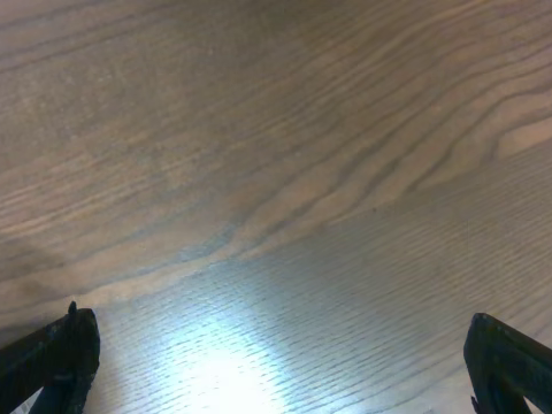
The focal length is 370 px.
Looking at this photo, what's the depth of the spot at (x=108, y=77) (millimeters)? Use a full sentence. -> The range from the camera to the spot at (x=108, y=77) is 278 millimetres.
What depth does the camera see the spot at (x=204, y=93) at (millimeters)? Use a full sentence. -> From the lens, the spot at (x=204, y=93) is about 281 millimetres away.
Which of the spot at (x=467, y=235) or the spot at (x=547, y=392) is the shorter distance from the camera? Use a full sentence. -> Measured from the camera, the closer of the spot at (x=467, y=235) and the spot at (x=547, y=392) is the spot at (x=547, y=392).
